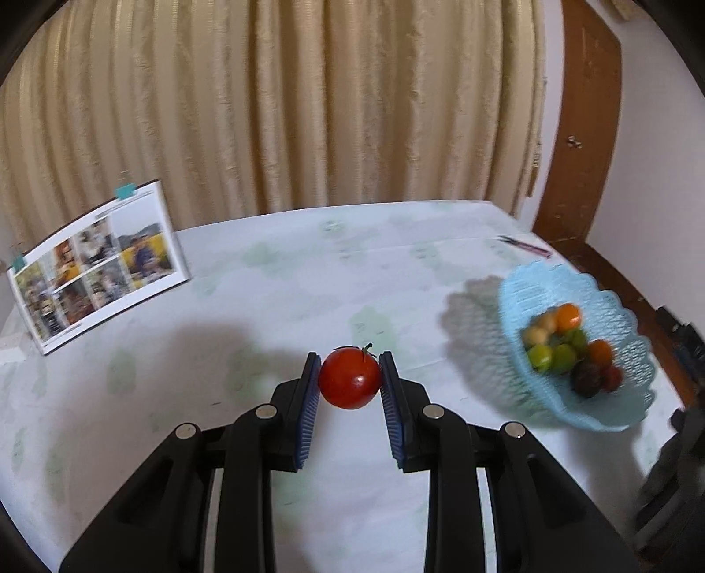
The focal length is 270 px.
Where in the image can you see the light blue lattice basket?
[617, 318]

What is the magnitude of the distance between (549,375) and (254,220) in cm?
44.4

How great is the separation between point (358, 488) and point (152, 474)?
0.150m

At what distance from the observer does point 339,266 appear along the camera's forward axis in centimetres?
34.0

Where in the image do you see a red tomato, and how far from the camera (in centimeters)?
(350,377), 10.4 centimeters

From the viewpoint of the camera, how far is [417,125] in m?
0.664

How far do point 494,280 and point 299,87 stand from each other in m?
0.613

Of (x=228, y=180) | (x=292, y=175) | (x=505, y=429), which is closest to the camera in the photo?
(x=505, y=429)

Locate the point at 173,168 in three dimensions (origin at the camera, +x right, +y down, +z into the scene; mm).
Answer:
(-516, -357, 611)

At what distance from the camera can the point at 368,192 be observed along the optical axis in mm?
875

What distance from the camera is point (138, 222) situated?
258 millimetres

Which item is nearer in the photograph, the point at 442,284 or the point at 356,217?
the point at 442,284

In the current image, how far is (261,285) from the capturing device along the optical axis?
1.026 feet

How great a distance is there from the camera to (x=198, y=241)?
0.369 metres

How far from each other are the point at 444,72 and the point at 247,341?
0.966 m

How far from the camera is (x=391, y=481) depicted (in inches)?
6.06

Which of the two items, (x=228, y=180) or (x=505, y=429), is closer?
(x=505, y=429)

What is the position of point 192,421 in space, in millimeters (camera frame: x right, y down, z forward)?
(-132, 110, 181)

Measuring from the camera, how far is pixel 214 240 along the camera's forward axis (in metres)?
0.374

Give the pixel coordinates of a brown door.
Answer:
(577,132)
